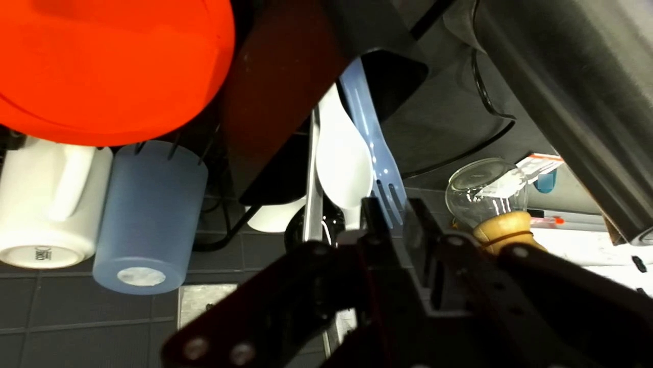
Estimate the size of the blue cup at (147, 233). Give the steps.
Actual size ≈ 13.4 cm
Edges: (135, 294), (165, 142)
Size in the image = √((165 - 135)² + (294 - 142)²) = 155 px
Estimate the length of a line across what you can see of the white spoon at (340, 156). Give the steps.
Actual size ≈ 2.8 cm
Edges: (316, 160), (369, 152)
Size in the image = √((369 - 316)² + (160 - 152)²) = 54 px
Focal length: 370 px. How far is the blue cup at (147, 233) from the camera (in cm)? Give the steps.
Depth = focal length × actual size / size in the image = 370 × 13.4 / 155 = 32.0 cm
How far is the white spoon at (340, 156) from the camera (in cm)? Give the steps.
Depth = focal length × actual size / size in the image = 370 × 2.8 / 54 = 19.2 cm
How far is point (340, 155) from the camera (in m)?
0.194
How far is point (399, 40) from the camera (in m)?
0.180
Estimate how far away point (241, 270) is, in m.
0.428
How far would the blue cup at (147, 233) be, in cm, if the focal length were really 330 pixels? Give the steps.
Depth = focal length × actual size / size in the image = 330 × 13.4 / 155 = 28.5 cm
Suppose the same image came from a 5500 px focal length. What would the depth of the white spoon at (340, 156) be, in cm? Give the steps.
Depth = focal length × actual size / size in the image = 5500 × 2.8 / 54 = 285.2 cm
